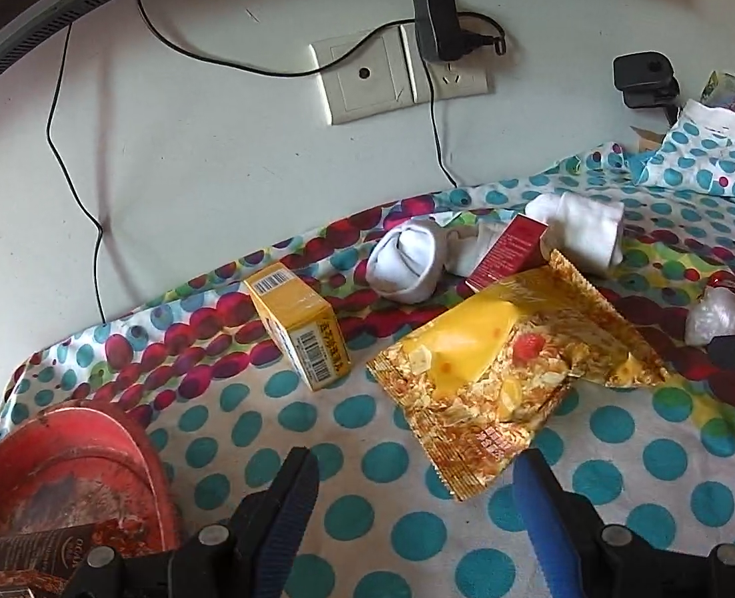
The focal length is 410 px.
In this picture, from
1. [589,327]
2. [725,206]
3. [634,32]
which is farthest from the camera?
[634,32]

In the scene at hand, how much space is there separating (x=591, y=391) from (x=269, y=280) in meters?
0.21

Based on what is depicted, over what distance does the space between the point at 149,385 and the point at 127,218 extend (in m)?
0.17

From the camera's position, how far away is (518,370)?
17.0 cm

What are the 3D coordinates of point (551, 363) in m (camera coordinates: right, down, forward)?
(0.079, 0.027, 0.162)

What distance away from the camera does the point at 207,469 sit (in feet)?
0.70

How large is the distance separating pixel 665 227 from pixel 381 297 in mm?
280

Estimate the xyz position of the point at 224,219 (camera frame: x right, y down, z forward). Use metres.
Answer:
(-0.140, -0.079, 0.379)

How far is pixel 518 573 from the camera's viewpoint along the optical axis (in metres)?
0.13

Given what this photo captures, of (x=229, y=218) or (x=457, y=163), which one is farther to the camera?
(x=457, y=163)

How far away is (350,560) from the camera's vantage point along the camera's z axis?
6.00 inches

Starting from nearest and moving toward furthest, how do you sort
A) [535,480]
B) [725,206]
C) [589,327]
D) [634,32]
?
[535,480], [589,327], [725,206], [634,32]

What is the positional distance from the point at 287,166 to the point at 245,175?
41 millimetres

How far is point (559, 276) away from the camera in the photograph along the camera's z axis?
0.24 meters

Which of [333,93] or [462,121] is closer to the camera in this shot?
[333,93]

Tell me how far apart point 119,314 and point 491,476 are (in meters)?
0.40

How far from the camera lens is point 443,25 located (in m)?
0.29

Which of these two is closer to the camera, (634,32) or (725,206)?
(725,206)

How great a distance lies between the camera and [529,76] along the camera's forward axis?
39.1 centimetres

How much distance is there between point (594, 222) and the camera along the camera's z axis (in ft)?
0.84

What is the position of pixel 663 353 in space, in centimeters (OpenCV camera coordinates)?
(17.7, 2.9, 19.8)

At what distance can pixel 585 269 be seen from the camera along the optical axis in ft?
0.87

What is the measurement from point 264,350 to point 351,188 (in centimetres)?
19.1
